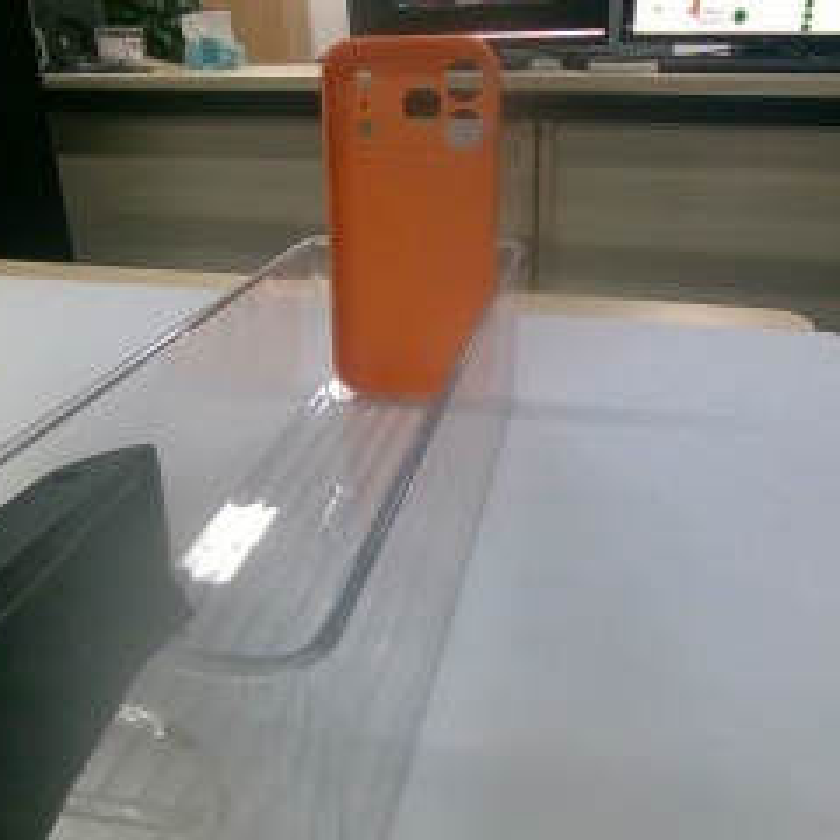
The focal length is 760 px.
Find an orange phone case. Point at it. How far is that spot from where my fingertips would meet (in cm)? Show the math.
Where the fingertips would meet: pixel (528, 463), depth ~ 11.2 cm
Orange phone case: pixel (411, 85), depth ~ 31.6 cm
Ahead = object depth - fingertip depth = 31.6 - 11.2 = 20.4 cm
Right of the fingertips ~ -3.2 cm
Down from the fingertips ~ -14.5 cm
Straight-line distance = sqrt(ahead**2 + right**2 + down**2) = sqrt(20.4**2 + (-3.2)**2 + (-14.5)**2) = 25.2 cm
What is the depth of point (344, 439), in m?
0.328
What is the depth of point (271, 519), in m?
0.276
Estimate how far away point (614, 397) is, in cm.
36.1
